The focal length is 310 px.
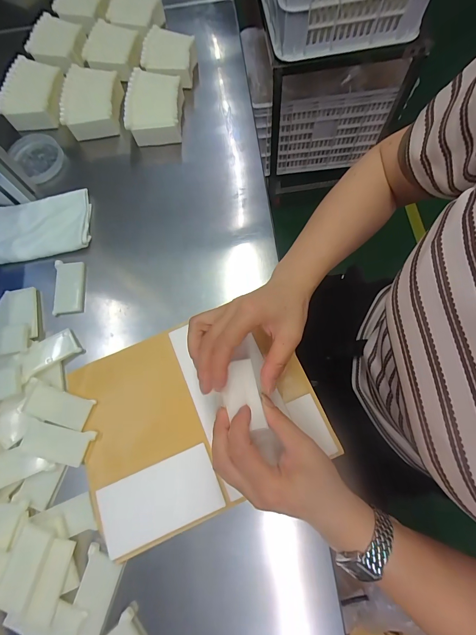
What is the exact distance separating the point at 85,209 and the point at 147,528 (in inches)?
16.75

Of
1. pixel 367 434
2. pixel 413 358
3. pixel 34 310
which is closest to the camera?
pixel 413 358

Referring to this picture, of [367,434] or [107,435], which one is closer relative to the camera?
[107,435]

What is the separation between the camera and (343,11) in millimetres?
658

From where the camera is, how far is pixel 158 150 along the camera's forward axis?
51.2 cm

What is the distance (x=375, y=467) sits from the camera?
0.54 m

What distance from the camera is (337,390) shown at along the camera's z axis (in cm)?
60.0

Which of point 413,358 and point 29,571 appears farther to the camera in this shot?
point 29,571

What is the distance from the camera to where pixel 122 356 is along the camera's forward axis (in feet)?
1.30

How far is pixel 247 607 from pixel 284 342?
0.881 ft

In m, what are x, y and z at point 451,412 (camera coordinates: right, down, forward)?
(0.151, 0.067, 0.218)

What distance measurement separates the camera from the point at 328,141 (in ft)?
3.46

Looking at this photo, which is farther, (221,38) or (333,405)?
(221,38)

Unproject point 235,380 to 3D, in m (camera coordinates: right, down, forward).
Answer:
(-0.003, 0.063, 0.311)

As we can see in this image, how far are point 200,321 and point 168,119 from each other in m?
0.34

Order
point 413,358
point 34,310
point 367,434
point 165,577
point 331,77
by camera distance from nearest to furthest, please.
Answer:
point 413,358, point 165,577, point 34,310, point 367,434, point 331,77

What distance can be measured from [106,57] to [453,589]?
3.012ft

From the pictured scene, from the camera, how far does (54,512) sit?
343 mm

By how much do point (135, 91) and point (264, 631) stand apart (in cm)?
71.3

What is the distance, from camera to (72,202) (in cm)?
45.5

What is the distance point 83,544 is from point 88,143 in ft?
1.89

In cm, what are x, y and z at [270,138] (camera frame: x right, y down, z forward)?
(10.8, -60.4, 103.8)

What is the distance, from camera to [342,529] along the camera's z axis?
27.1 centimetres
